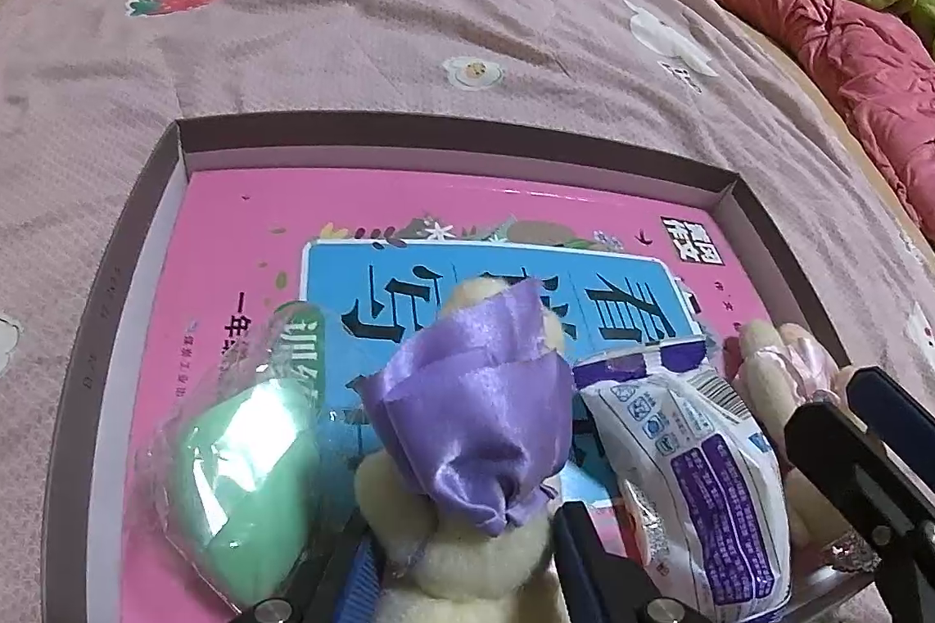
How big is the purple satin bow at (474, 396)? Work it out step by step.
Real size ~ 4.1 cm
Endpoints: (439, 319), (529, 517)
Size in the image = sqrt((529 - 439)**2 + (517 - 319)**2) = 217 px
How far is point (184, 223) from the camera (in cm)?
17.5
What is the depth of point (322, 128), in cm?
19.3
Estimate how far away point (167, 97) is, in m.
0.200
